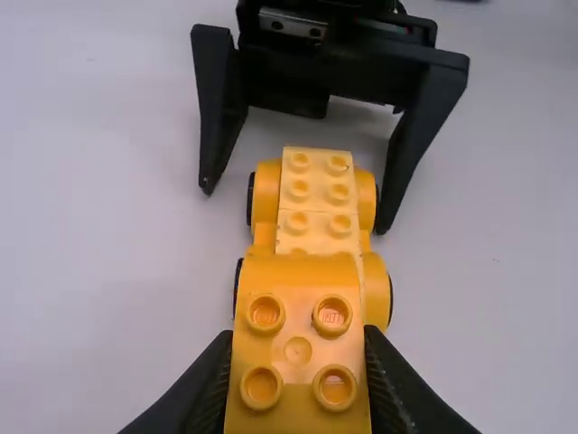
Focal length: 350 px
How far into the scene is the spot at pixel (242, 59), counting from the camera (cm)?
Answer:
about 19.5 cm
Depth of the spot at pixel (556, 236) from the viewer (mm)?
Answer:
about 195 mm
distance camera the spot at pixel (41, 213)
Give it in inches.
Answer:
about 6.9 in
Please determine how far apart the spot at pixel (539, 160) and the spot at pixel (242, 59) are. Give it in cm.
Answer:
about 20.2 cm
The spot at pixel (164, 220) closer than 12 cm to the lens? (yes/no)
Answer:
no
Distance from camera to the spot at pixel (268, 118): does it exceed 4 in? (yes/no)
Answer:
yes
